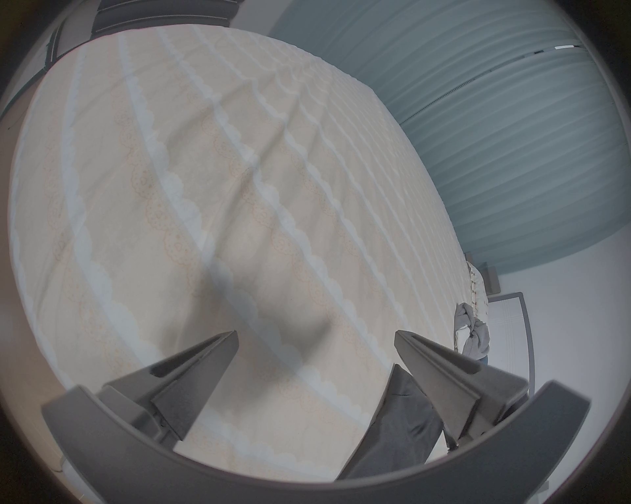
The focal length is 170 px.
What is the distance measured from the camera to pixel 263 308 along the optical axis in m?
0.12

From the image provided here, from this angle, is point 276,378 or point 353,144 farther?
point 353,144

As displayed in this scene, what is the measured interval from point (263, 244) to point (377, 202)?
221 mm

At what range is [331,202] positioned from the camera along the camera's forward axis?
200 millimetres

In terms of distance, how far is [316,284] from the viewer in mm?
157

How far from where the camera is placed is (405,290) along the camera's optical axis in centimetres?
26.1

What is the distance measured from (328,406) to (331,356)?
0.05 m

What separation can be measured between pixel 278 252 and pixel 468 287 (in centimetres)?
131.6

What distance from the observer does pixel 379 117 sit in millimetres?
538

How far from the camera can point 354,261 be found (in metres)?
0.20

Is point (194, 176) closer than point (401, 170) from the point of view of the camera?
Yes

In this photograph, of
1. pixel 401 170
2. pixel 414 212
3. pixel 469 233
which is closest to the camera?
pixel 414 212

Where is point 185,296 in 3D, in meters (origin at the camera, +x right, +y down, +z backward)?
(-0.082, 0.028, -0.090)

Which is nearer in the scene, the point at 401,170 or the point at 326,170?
the point at 326,170

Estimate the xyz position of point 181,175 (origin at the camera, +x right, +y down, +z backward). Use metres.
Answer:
(-0.103, -0.060, -0.103)

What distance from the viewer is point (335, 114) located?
29.0 cm

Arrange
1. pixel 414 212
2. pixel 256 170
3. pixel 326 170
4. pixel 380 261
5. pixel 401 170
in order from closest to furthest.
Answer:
1. pixel 256 170
2. pixel 326 170
3. pixel 380 261
4. pixel 414 212
5. pixel 401 170

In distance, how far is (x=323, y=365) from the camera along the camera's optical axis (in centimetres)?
13.7

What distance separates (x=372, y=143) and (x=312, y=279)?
0.39 metres

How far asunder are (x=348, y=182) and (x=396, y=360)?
268 millimetres

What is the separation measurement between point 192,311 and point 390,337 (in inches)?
9.06

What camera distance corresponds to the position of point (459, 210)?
3.771ft

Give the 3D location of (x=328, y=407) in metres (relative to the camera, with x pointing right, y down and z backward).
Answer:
(0.013, 0.147, -0.126)
